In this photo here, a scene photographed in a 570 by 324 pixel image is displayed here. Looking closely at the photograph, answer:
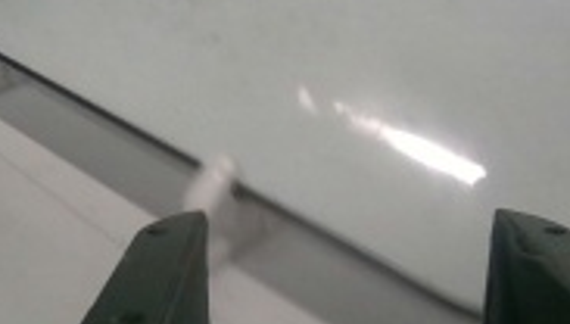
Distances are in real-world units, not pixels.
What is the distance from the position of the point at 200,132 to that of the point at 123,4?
0.071m

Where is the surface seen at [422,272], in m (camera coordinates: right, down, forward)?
(0.037, 0.030, 0.183)

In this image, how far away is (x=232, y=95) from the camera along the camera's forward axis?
0.758ft

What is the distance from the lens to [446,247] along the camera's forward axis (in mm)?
182

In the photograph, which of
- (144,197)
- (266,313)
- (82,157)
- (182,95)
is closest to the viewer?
(266,313)

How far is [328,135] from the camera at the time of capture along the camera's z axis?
0.686ft

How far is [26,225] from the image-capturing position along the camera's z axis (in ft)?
0.837

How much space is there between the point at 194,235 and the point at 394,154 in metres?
0.113

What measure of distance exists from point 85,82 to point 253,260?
3.87 inches

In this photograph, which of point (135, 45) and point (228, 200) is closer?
point (228, 200)

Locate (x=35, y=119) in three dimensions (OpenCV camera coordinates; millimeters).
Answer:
(-113, -19, 312)

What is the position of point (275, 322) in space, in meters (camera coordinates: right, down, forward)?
(-0.003, 0.051, 0.212)

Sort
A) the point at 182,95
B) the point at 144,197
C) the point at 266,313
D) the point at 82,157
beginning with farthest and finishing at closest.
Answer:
1. the point at 82,157
2. the point at 144,197
3. the point at 182,95
4. the point at 266,313

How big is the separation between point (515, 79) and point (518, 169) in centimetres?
2.6

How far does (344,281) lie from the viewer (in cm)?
22.5

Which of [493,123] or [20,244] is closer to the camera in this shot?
[493,123]

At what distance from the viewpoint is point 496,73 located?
0.190 m

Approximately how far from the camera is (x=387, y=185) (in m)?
0.195

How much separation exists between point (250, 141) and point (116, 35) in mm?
81

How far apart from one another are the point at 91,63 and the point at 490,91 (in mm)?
155

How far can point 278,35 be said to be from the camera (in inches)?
9.02

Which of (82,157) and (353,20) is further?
(82,157)

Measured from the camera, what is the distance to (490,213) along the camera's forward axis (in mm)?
179
